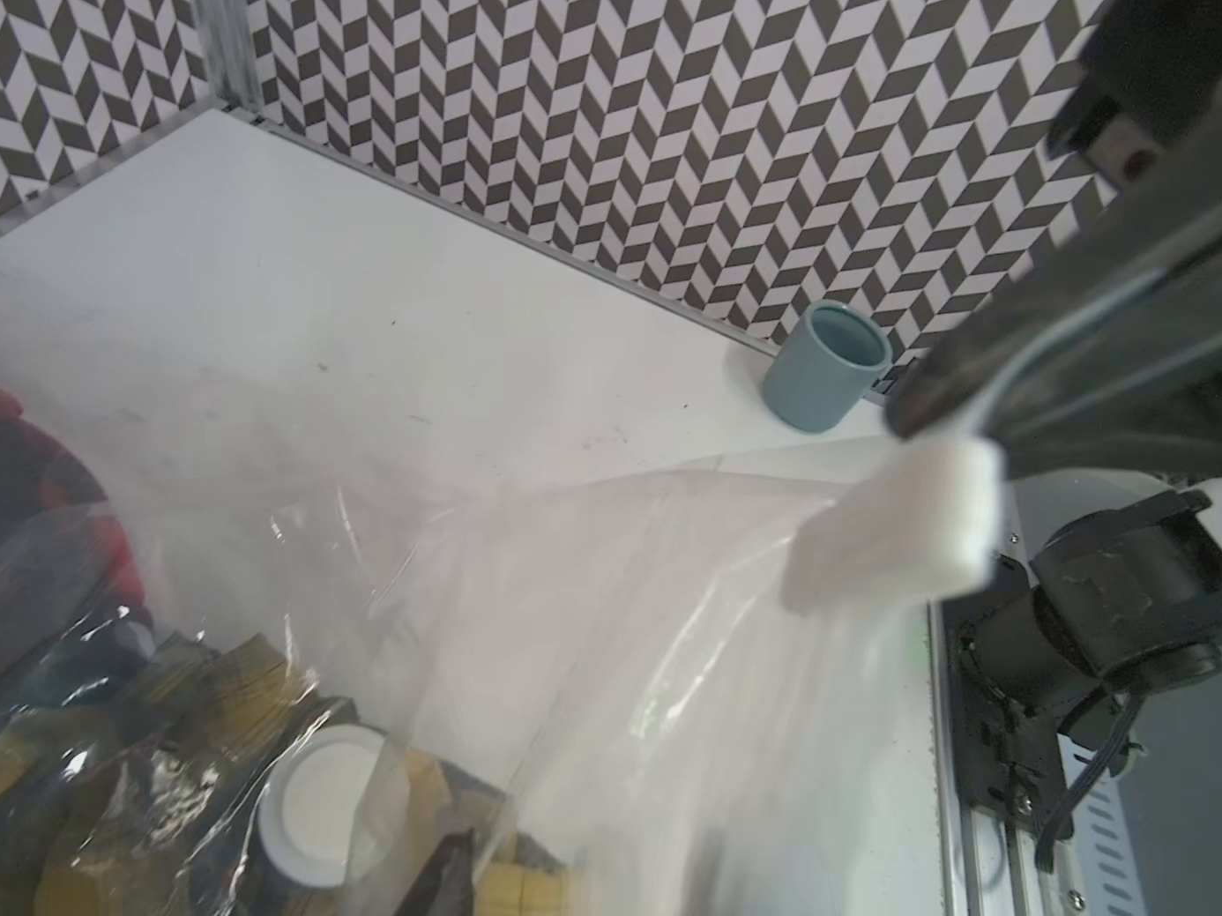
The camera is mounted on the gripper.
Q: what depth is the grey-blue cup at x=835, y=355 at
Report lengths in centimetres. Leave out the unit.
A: 43.2
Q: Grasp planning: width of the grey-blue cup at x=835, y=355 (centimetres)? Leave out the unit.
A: 6.8
